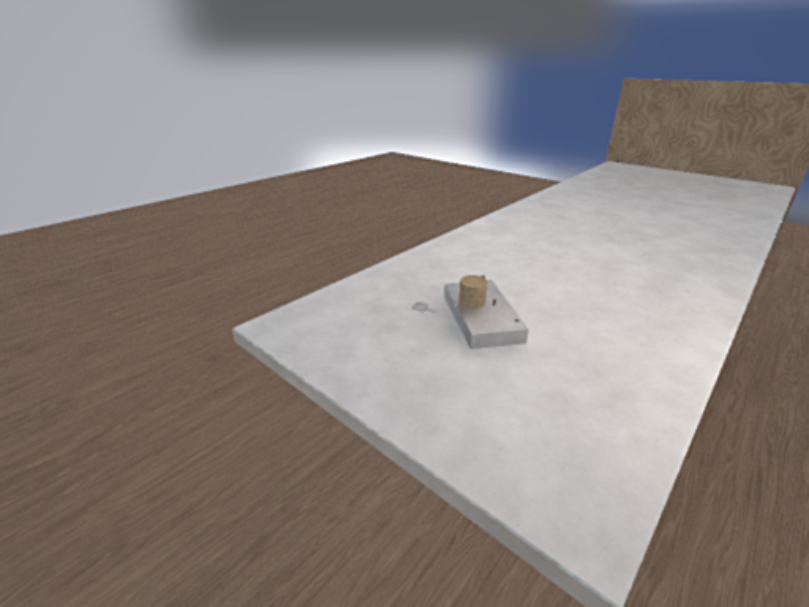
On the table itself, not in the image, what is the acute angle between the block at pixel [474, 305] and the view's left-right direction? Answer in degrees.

81

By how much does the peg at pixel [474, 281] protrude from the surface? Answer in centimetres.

4

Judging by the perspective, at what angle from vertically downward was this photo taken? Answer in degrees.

60

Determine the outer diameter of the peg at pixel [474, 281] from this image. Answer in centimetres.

5

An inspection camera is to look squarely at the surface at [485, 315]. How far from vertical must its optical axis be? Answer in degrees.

1

